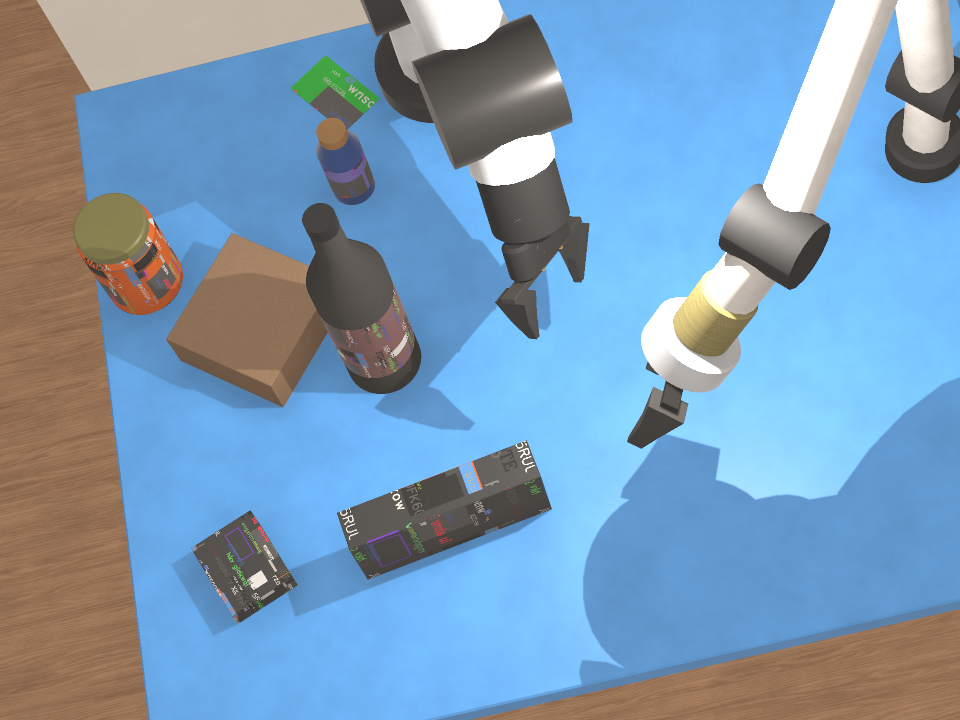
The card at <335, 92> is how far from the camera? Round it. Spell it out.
two hundred eighteen centimetres
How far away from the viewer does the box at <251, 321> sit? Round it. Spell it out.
two hundred two centimetres
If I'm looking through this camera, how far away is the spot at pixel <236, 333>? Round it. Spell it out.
two hundred two centimetres
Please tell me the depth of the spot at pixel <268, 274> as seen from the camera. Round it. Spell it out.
two hundred four centimetres
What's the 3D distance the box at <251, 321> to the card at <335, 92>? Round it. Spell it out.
thirty-one centimetres
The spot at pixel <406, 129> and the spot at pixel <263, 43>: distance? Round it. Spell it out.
thirty centimetres
